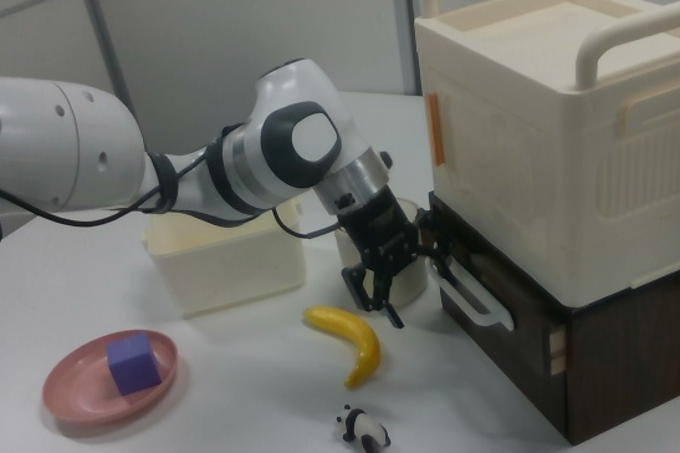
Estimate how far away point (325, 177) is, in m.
0.877
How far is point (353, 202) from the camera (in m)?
0.885
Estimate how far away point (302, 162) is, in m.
0.792
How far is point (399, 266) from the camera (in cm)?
94.5
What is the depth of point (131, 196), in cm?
66.7
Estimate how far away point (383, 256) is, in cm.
93.4
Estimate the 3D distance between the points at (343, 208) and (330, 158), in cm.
7.6
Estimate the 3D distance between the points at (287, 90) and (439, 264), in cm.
29.9
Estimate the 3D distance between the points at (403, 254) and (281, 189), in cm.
20.5
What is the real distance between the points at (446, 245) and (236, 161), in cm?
30.3
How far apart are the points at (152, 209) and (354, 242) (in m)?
0.245
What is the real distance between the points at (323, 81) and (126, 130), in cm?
29.2
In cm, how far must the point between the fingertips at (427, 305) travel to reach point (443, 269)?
5.1
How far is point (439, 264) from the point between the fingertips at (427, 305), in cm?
5.6
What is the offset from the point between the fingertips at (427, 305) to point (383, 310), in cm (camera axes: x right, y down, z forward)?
-5.6, 0.4, -3.4
